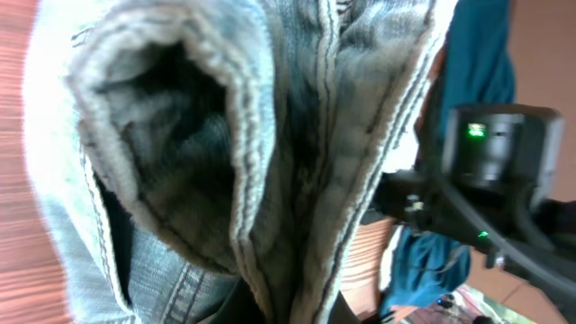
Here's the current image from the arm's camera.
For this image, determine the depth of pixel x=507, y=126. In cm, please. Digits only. 21.0
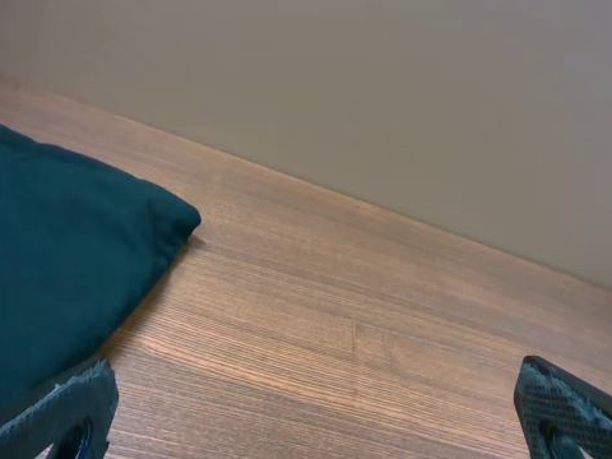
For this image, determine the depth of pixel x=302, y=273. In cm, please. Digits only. 42.3
